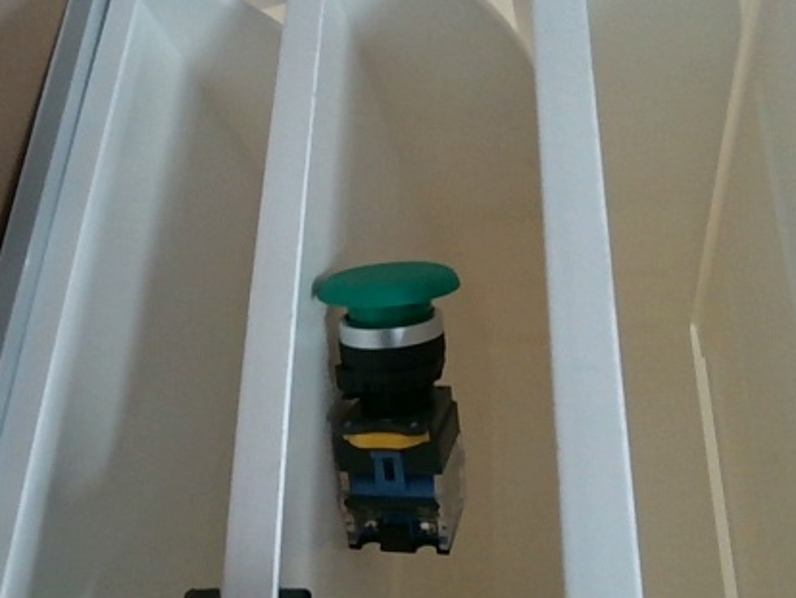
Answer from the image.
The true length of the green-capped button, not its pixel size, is 3cm.
